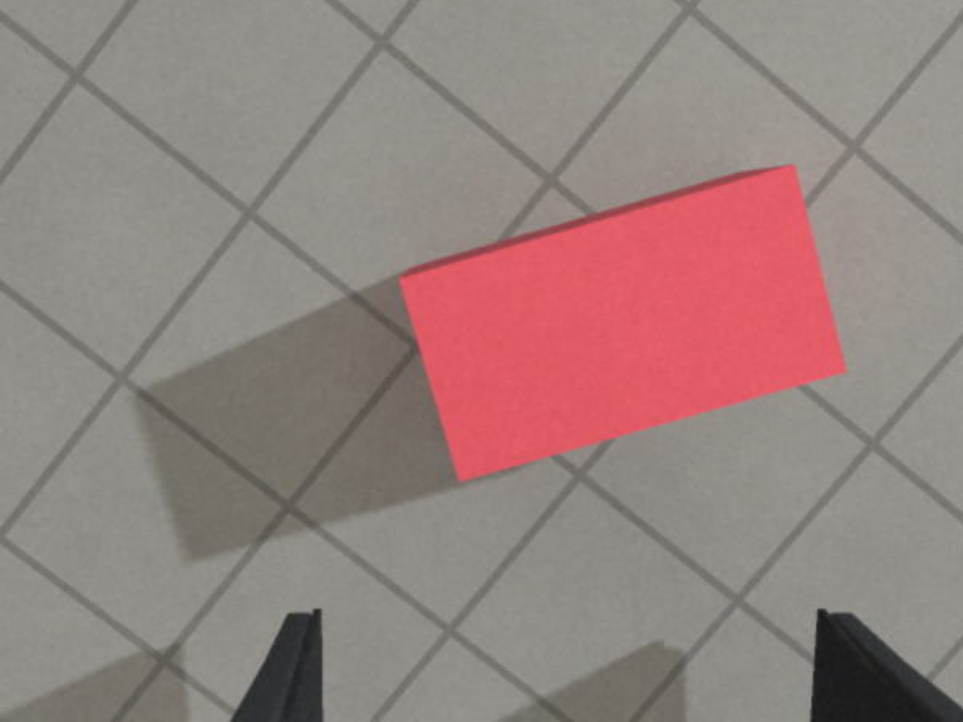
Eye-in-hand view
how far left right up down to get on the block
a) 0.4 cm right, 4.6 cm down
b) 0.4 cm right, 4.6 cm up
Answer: b) 0.4 cm right, 4.6 cm up
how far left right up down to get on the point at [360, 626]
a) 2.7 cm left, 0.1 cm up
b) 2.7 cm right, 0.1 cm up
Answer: a) 2.7 cm left, 0.1 cm up
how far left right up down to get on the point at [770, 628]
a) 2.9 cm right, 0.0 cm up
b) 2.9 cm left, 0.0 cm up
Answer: a) 2.9 cm right, 0.0 cm up
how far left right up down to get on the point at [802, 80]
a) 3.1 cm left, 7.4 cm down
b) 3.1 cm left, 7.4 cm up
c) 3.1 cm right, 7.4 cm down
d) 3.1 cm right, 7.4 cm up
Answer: d) 3.1 cm right, 7.4 cm up
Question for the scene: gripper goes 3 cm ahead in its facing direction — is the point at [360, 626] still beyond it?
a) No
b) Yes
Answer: a) No
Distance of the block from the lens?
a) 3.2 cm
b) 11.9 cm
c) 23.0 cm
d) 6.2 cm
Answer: b) 11.9 cm
